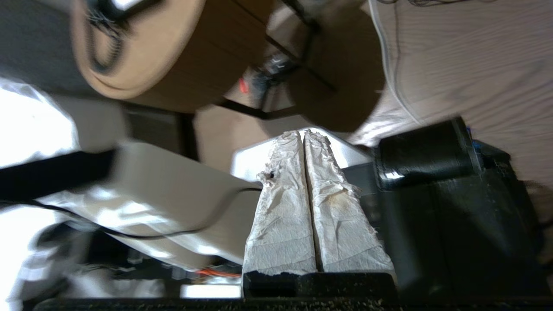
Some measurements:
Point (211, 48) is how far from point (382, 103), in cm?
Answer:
59.3 centimeters
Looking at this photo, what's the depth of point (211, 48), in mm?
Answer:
423 millimeters
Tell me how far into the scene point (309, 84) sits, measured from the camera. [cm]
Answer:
97.6 centimeters
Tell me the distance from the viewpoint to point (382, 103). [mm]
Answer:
842 millimeters
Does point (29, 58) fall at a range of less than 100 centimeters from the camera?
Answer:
yes
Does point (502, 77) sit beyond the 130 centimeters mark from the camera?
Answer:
no
